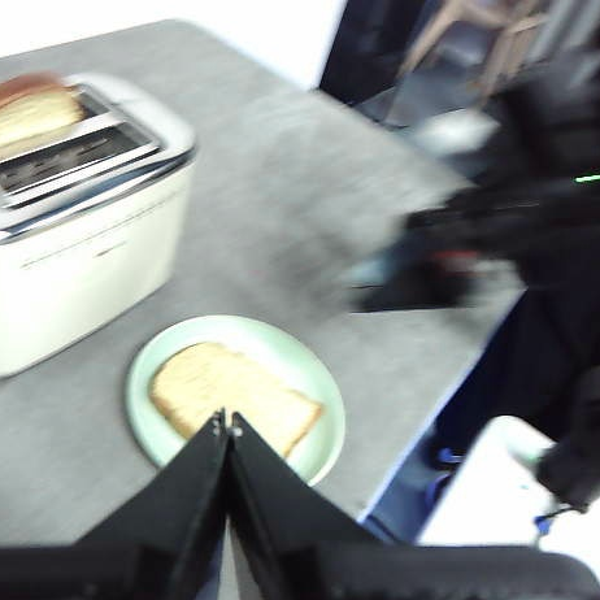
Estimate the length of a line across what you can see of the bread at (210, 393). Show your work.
Physical size ≈ 13.8 cm
Opposite edges: (165, 364), (292, 447)
Size in pixels = √((292 - 165)² + (447 - 364)²) = 152 px
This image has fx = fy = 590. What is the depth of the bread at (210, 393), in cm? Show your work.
Distance = focal length · physical size / size in pixels = 590 · 13.8 / 152 = 53.6 cm
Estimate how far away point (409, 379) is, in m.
0.638
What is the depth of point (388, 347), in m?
0.664
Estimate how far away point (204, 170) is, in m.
0.814
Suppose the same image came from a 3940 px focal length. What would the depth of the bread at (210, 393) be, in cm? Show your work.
Distance = focal length · physical size / size in pixels = 3940 · 13.8 / 152 = 357.7 cm
